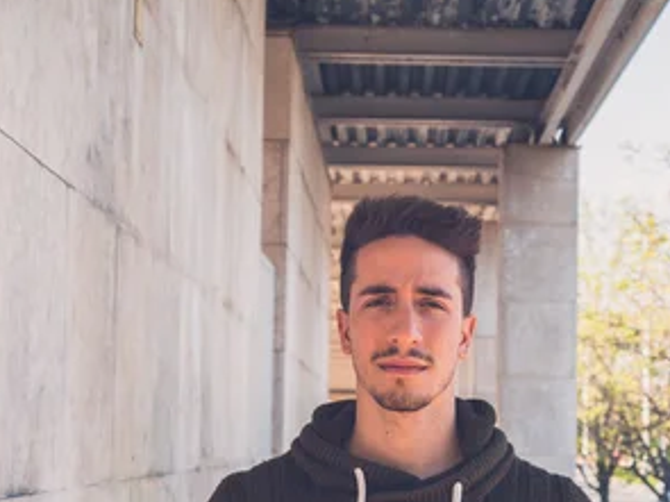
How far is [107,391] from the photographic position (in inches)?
159

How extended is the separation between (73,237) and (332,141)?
15.2 metres

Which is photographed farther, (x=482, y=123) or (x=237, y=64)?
(x=482, y=123)

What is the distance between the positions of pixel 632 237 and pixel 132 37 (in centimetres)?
2441

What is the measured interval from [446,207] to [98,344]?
52.6 inches

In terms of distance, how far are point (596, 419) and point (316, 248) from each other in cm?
1259

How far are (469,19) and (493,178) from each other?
28.4 ft

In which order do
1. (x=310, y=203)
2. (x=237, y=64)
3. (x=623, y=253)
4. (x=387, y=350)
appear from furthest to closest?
(x=623, y=253) > (x=310, y=203) > (x=237, y=64) > (x=387, y=350)

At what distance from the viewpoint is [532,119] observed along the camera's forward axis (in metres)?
17.1

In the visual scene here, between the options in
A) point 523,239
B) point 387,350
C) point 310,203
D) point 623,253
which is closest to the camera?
point 387,350

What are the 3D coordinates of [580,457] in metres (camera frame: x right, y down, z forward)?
(5.79, 4.88, 31.90)

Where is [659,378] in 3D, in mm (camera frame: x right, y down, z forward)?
(6322, 2472, 26304)

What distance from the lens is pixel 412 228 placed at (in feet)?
9.86

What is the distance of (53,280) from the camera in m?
3.40

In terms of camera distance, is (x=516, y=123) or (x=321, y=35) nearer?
(x=321, y=35)

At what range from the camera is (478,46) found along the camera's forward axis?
43.4 feet

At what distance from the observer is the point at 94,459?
12.7 ft

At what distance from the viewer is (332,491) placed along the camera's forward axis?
2.85 meters

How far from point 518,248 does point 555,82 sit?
151 inches

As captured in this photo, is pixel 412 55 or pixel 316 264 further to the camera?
pixel 316 264

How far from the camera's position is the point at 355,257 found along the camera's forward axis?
3.07m

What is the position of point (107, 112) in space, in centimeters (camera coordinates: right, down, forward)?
(-66, -40, 403)

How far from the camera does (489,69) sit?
15277 millimetres
